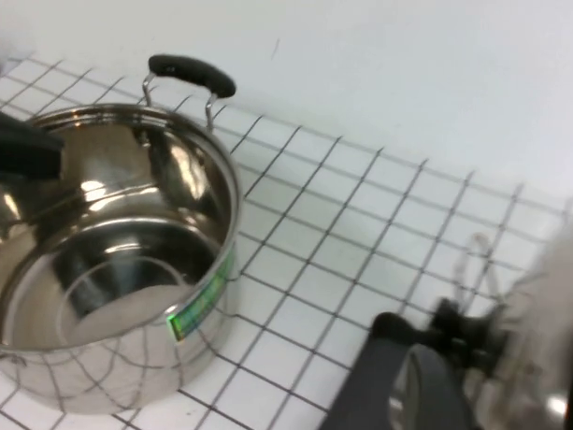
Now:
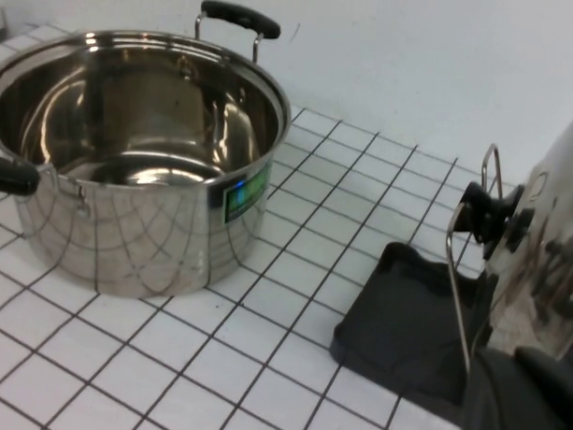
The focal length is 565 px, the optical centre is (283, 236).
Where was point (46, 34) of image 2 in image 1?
[25, 72]
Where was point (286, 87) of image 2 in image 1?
[275, 106]
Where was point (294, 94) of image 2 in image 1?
[285, 111]
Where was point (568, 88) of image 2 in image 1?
out of view
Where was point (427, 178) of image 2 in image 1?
[434, 205]
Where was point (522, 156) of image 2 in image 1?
[547, 171]
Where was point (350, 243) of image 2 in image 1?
[338, 311]
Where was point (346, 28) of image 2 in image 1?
[326, 45]
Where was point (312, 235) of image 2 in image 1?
[297, 304]
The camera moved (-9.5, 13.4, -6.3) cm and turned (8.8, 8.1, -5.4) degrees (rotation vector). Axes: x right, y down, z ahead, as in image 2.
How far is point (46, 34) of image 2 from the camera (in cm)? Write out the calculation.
Match in image 1: (25, 72)
Lens distortion: small
With the camera's turn undone = (25, 72) rotated by (-8.8, -8.1, 5.4) degrees = (-53, 126)
Disparity in x = -53 - 46 = -99 px
Pixels from centre = -53 - 283 = -336 px
Depth = (focal length × move right - pixels from centre × move ahead) / disparity = (565 × (-9.5) - (-336) × (-6.3)) / (-99) = (-5367.5 - 2116.8) / (-99) = -7484.3 / (-99) = 75.6 cm
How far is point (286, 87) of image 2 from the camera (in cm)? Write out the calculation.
Match in image 1: (275, 106)
Lens distortion: small
With the camera's turn undone = (275, 106) rotated by (-8.8, -8.1, 5.4) degrees = (204, 190)
Disparity in y = 190 - 87 = 103 px
Pixels from centre = 190 - 236 = -46 px
Depth = (focal length × move down - pixels from centre × move ahead) / disparity = (565 × 13.4 - (-46) × (-6.3)) / 103 = (7571 - 289.8) / 103 = 7281.2 / 103 = 70.7 cm
